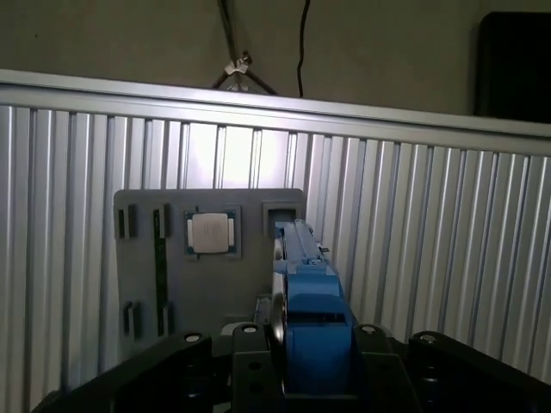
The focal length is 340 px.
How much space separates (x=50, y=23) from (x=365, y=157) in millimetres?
1236

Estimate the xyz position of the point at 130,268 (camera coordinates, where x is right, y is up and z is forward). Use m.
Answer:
(-0.160, -0.064, 0.371)

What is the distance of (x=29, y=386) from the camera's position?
0.383 meters

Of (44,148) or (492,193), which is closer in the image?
(44,148)

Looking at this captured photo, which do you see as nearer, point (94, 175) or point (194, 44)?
point (94, 175)

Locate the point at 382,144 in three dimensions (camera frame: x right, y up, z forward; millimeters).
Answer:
(120, 75, 385)

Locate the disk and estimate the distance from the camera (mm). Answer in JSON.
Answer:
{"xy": [303, 311], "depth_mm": 120}

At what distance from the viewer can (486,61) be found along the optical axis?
43.47 inches

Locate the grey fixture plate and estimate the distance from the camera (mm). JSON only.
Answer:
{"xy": [173, 285], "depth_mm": 377}

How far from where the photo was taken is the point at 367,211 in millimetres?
389

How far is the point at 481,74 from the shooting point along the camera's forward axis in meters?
1.132

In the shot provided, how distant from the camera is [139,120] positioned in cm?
36.5

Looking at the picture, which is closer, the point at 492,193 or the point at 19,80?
the point at 19,80

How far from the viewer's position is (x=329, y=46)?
1150 mm

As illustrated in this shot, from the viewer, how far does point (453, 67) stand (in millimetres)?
1185

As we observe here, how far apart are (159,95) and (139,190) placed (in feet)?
0.340

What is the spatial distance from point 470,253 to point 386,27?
1032 mm

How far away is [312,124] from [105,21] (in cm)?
108.0

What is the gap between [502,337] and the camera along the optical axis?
416 millimetres
